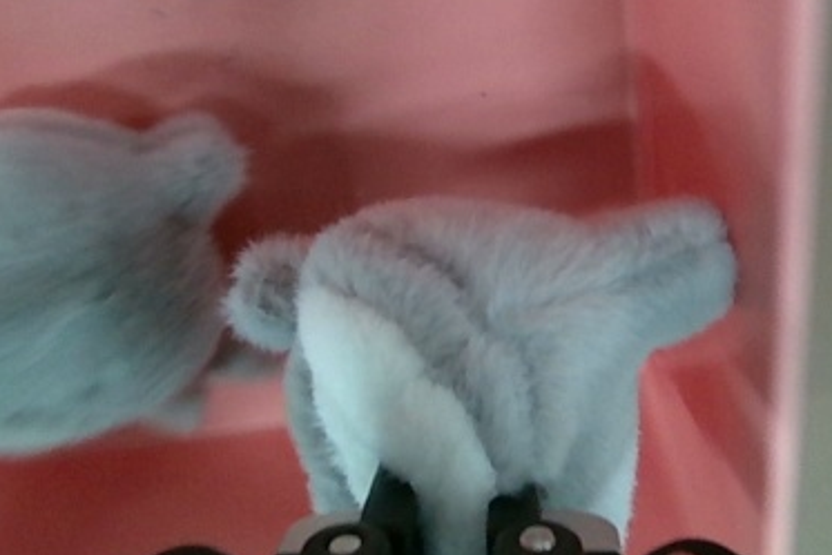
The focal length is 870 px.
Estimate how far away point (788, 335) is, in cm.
19.2
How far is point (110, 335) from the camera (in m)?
0.19
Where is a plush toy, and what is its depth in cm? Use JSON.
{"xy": [471, 342], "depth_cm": 14.9}
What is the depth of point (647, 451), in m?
0.27
